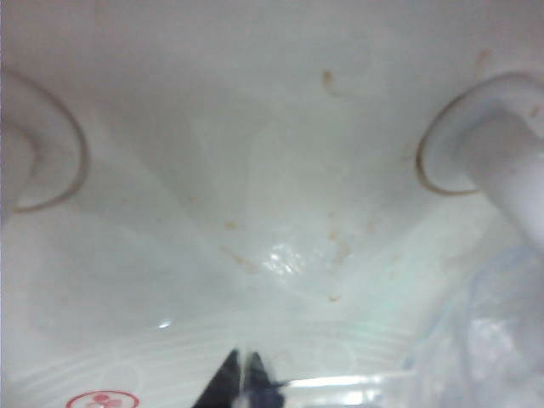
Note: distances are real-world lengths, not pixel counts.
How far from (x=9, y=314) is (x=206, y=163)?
0.223 feet

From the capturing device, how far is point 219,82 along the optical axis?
69mm

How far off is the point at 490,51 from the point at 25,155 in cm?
8.9

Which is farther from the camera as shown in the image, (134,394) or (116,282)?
(134,394)

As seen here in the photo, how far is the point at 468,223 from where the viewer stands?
10.9cm

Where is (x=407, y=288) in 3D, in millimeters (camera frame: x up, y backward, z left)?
(-27, -126, -42)

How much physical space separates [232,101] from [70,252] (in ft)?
0.172

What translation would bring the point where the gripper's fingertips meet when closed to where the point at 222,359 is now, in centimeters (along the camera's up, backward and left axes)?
(-1.7, -4.2, 1.1)

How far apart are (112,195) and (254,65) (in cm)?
4.0

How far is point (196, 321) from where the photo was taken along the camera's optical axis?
4.64 inches

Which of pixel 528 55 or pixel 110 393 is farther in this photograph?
pixel 110 393

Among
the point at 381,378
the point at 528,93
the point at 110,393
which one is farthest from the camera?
the point at 381,378

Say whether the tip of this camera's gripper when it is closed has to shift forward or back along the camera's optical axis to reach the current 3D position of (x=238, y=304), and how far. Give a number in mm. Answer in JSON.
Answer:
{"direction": "forward", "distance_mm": 21}

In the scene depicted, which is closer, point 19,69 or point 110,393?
point 19,69

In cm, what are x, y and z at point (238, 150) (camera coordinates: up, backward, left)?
(1.1, -7.9, 0.8)

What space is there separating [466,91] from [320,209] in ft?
0.132

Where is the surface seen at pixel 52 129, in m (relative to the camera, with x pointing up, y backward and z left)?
(0.013, -0.069, 0.040)

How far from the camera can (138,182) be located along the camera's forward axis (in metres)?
0.080

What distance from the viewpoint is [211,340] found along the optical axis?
0.127 m

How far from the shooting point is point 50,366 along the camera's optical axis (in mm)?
119

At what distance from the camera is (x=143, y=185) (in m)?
0.081

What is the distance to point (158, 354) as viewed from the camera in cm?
12.6

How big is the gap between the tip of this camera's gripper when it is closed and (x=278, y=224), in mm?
34

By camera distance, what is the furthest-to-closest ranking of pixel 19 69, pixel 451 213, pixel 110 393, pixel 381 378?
pixel 381 378 → pixel 110 393 → pixel 451 213 → pixel 19 69

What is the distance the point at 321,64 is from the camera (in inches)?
2.76

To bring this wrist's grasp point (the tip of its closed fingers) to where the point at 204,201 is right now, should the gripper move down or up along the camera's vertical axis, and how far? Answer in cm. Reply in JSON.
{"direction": "up", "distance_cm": 3.9}

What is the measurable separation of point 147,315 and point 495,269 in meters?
0.110
